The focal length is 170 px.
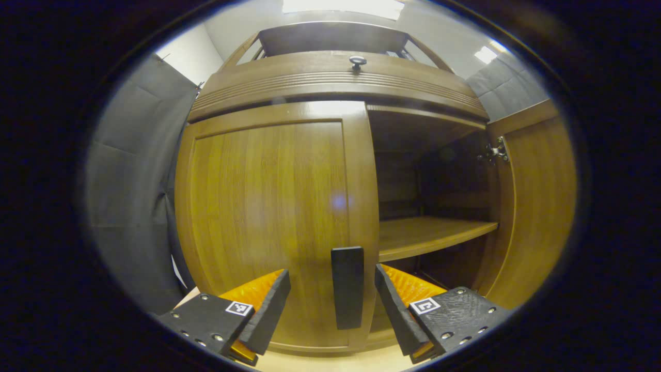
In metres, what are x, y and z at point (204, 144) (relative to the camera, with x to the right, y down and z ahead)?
(-0.155, -0.059, 0.157)

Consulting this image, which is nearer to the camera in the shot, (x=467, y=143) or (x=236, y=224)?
(x=236, y=224)

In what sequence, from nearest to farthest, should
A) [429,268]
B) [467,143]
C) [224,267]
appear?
[224,267], [467,143], [429,268]

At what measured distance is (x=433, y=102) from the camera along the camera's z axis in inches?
8.04

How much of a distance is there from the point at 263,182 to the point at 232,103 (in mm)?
151

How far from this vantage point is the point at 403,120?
0.244 meters

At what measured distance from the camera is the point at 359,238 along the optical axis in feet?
0.560

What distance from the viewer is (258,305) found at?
0.075m

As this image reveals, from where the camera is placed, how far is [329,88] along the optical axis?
0.627 feet

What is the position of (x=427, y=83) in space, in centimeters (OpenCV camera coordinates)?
(18.6, -22.4, 21.4)

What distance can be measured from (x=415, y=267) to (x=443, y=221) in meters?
0.334

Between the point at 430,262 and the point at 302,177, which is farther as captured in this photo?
the point at 430,262

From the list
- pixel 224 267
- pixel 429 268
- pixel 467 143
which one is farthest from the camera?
pixel 429 268

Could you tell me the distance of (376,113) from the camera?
22.3cm

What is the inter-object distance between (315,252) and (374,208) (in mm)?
85

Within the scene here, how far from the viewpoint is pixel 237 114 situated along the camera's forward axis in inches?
6.52

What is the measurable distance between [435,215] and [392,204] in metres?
0.161

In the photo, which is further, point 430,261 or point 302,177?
point 430,261

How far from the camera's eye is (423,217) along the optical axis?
0.480m

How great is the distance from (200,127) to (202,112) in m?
0.065

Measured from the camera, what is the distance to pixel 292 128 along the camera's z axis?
0.176 m

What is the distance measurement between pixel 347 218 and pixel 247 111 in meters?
0.188

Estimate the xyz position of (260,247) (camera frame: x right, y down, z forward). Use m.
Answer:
(-0.078, 0.076, 0.163)
